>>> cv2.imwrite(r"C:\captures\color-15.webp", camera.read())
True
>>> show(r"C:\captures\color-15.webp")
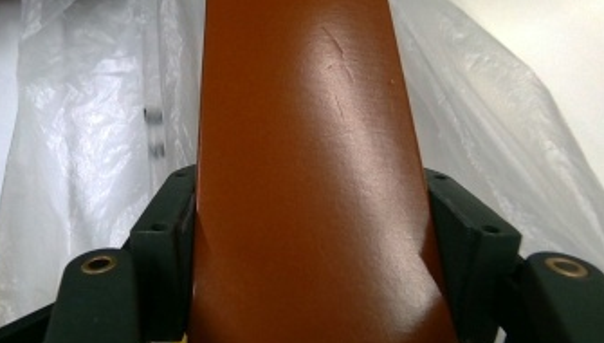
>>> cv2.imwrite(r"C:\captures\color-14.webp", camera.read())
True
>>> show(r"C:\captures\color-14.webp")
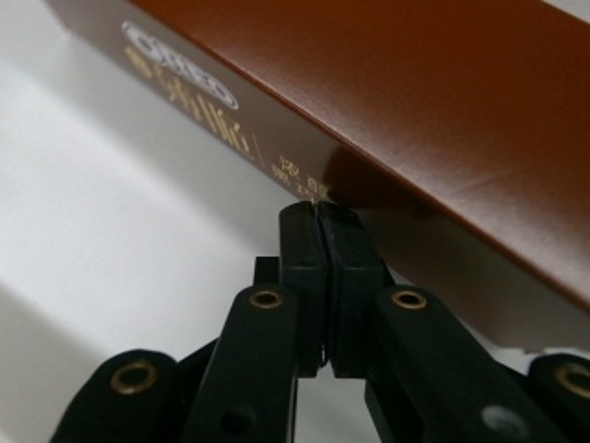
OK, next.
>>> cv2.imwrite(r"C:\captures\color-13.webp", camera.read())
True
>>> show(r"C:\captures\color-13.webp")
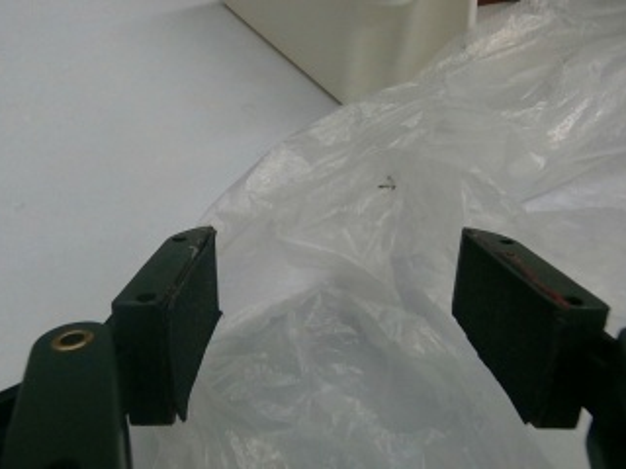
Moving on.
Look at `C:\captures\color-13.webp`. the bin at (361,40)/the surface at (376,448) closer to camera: The surface at (376,448)
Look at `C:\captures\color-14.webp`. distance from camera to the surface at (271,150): 0.09 metres
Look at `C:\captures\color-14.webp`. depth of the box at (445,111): 0.07 metres
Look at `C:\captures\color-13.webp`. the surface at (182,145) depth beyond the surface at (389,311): 0.06 metres
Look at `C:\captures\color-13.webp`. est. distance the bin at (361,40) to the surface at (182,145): 0.08 metres
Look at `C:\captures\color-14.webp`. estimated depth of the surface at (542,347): 0.08 metres
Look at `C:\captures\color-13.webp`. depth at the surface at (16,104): 0.19 metres
